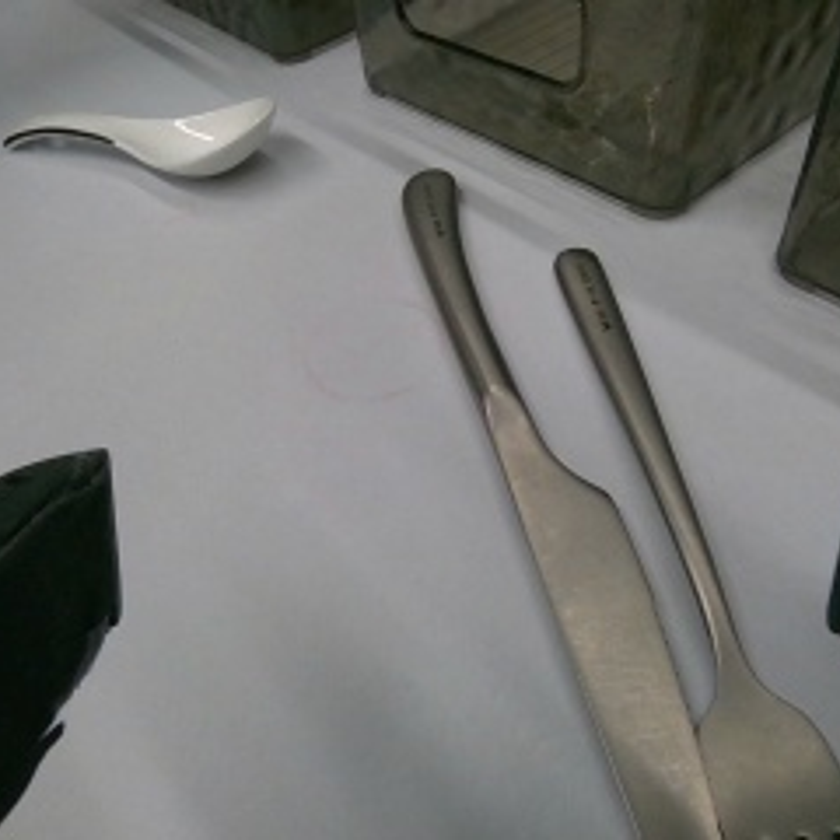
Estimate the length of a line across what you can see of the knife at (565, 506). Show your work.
True size ≈ 1.9 cm
Opposite edges: (522, 523), (603, 492)
Size in pixels = √((603 − 522)² + (523 − 492)²) = 87 px
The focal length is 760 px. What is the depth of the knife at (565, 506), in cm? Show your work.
Depth = focal length × true size ÷ size in pixels = 760 × 1.9 ÷ 87 = 16.6 cm
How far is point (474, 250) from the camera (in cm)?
23.2
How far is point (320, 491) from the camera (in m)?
0.181
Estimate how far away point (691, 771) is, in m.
0.130
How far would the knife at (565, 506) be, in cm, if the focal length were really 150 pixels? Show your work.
Depth = focal length × true size ÷ size in pixels = 150 × 1.9 ÷ 87 = 3.3 cm
